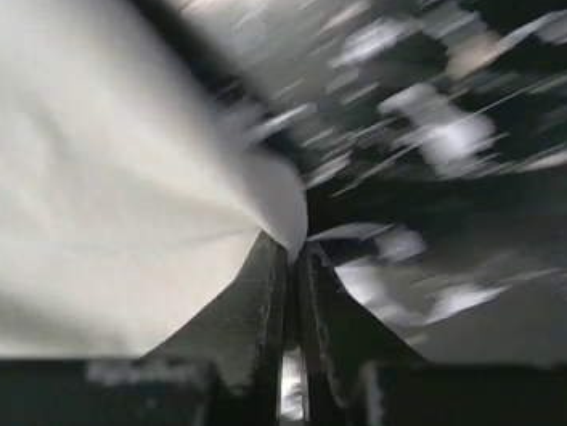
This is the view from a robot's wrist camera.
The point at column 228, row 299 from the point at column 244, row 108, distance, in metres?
Roughly 0.051 m.

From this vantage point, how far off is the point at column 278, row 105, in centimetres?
Roughly 13.4 cm.

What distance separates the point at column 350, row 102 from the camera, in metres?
Roughly 0.130 m.

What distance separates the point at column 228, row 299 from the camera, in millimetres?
Roughly 102 mm.

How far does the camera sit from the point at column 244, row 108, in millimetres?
Roughly 137 mm.

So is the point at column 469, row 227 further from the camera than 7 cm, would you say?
Yes.

